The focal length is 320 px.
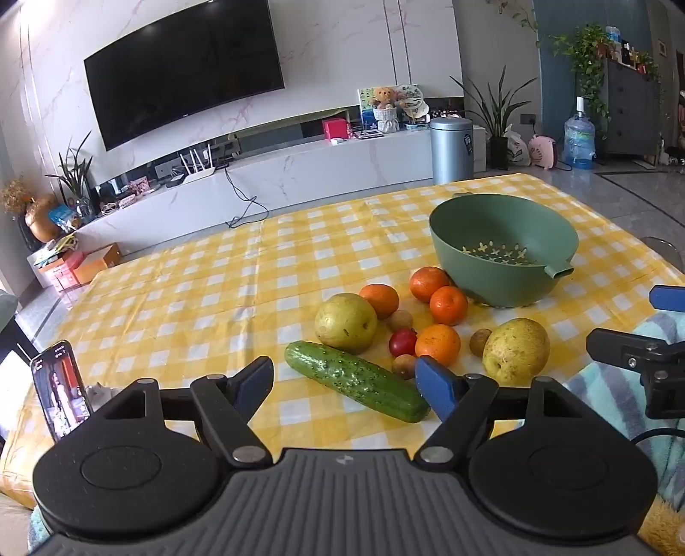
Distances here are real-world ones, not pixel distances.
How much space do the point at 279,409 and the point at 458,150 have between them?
1.69 m

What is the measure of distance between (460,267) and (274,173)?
5.311ft

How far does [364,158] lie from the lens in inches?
70.14

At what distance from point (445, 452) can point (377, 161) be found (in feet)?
6.29

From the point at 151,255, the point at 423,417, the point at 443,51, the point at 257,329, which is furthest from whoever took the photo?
the point at 443,51

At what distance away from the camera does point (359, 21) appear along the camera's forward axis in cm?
147.1

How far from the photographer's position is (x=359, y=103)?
1808mm

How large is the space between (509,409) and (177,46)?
6.952ft

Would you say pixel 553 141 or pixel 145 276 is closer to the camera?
pixel 145 276

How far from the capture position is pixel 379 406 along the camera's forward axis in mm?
261

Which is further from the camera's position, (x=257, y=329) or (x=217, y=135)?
(x=217, y=135)

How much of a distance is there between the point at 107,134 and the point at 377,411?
222.8cm

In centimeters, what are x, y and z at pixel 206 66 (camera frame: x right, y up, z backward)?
(-79.5, 127.1, -139.8)

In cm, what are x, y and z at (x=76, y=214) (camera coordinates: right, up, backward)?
(-187.8, 49.9, -161.5)

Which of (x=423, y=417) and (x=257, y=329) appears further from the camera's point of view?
(x=257, y=329)

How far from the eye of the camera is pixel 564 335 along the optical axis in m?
0.30

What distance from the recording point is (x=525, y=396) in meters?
0.09

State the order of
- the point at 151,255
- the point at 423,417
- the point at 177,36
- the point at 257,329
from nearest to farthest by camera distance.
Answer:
1. the point at 423,417
2. the point at 257,329
3. the point at 151,255
4. the point at 177,36

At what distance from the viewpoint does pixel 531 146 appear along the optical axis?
6.309 feet

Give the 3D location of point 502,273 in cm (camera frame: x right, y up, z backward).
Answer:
(16.1, 1.2, -29.6)

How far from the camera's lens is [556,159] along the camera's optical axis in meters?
1.85

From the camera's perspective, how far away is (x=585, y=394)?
196 millimetres

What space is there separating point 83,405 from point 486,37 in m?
2.69
